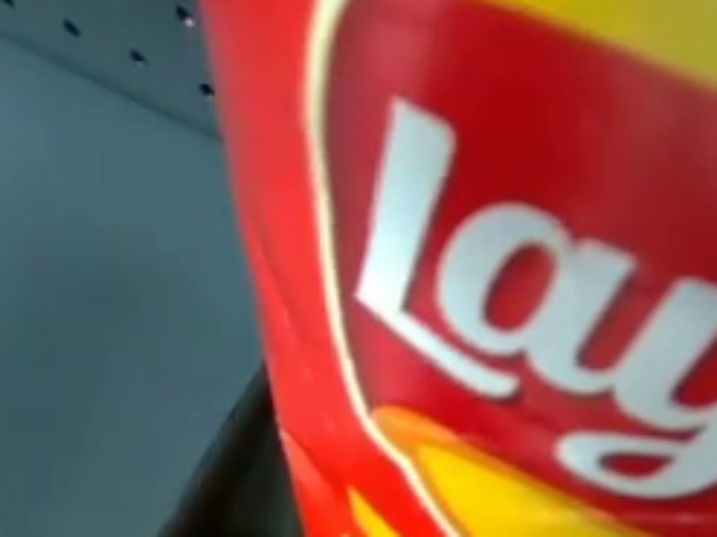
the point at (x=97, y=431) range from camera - 22.2 cm
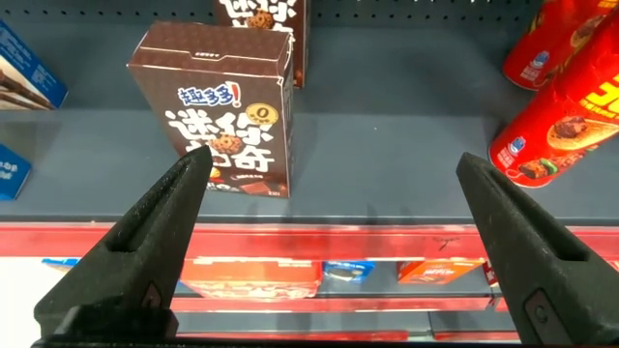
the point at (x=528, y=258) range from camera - 8.6 cm
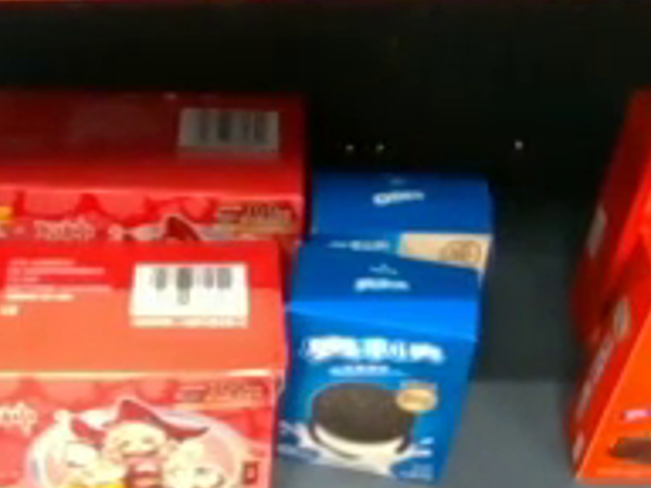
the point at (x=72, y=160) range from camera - 61.6 cm
